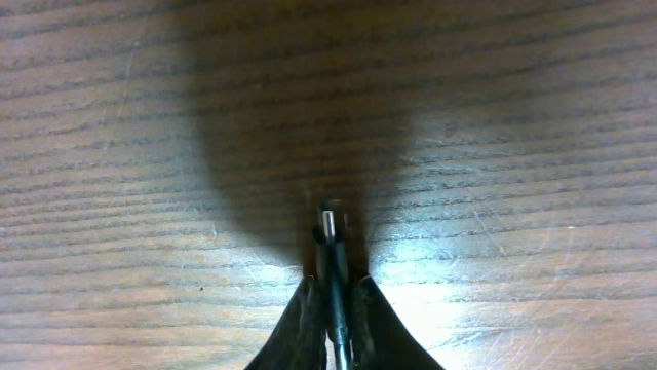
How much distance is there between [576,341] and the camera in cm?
10.6

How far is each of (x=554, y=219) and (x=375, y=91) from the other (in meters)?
0.056

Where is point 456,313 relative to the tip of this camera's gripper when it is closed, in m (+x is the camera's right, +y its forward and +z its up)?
(0.040, 0.006, -0.005)

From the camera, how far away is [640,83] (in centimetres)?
6.4

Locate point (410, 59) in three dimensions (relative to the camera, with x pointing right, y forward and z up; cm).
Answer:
(1.6, 6.4, 2.4)

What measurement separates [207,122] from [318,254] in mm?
43

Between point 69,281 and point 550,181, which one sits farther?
point 69,281

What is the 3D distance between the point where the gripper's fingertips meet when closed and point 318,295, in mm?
9

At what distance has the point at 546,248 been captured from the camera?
8.6 cm

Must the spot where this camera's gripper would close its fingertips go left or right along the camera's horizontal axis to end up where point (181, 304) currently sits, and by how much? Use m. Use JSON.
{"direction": "left", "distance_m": 0.045}

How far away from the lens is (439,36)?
0.201ft

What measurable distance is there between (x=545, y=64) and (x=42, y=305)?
0.153m

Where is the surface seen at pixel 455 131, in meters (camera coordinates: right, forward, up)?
(0.028, 0.070, 0.011)

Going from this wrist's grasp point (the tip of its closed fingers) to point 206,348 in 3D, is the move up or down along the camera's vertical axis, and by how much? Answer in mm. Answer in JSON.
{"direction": "down", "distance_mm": 23}

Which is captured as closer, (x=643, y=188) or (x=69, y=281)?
(x=643, y=188)

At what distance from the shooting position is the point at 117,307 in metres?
0.105

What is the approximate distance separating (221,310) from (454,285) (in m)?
0.071

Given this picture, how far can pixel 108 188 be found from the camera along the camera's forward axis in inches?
3.20

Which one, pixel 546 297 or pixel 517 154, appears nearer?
pixel 517 154

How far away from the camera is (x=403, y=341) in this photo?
0.198ft

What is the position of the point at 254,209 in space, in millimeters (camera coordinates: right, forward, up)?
(-18, 83, -6)

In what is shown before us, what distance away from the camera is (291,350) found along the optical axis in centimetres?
6.2

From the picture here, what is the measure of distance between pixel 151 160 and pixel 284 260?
0.042m

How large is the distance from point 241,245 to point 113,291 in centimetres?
4.7

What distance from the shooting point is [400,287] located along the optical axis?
0.095 m
